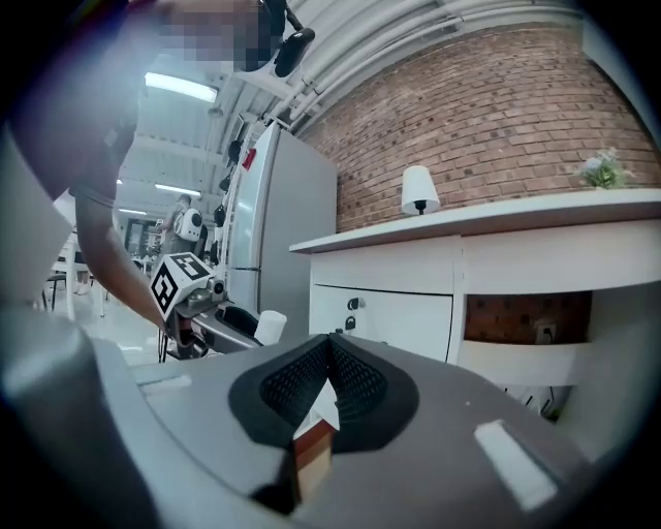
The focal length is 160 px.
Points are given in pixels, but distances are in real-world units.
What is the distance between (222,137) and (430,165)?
3183 mm

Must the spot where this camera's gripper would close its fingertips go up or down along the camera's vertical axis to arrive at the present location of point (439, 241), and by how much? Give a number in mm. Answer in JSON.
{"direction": "up", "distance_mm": 80}

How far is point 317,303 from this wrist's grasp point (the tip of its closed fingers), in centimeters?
26.3

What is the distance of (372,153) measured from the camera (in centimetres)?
92.0

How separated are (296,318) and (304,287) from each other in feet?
0.543

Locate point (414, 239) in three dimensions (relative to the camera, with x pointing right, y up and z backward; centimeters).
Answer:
(12.0, 3.2, -20.4)

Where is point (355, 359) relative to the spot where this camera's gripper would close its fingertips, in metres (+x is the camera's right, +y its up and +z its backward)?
(0.021, 0.000, 0.030)

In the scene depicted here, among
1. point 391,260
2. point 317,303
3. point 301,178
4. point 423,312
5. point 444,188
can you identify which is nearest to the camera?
point 423,312

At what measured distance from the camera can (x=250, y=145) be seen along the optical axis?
116.4cm

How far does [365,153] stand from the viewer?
0.965 m

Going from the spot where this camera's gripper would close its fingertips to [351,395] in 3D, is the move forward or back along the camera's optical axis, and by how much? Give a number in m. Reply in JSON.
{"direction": "back", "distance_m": 0.034}

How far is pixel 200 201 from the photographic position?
3.724 meters

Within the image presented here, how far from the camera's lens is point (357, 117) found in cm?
102.8

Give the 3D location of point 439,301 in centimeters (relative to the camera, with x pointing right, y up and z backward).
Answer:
(14.6, -5.3, -17.9)

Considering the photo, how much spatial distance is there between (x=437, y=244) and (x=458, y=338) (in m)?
0.126

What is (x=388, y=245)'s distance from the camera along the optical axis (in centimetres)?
24.0

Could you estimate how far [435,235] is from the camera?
17.8cm

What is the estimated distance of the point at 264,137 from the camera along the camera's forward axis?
721 mm

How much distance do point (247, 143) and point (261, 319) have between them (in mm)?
1534

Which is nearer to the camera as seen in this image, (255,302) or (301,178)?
(255,302)

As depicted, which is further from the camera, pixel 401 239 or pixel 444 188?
pixel 444 188

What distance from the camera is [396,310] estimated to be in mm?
223

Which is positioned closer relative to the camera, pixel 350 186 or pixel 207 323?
pixel 207 323

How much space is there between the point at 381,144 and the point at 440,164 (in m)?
0.444

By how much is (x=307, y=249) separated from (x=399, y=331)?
23.3cm

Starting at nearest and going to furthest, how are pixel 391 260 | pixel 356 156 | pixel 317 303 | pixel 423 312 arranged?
pixel 423 312 → pixel 391 260 → pixel 317 303 → pixel 356 156

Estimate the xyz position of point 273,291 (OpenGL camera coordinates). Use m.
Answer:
(-0.259, -0.139, -0.688)
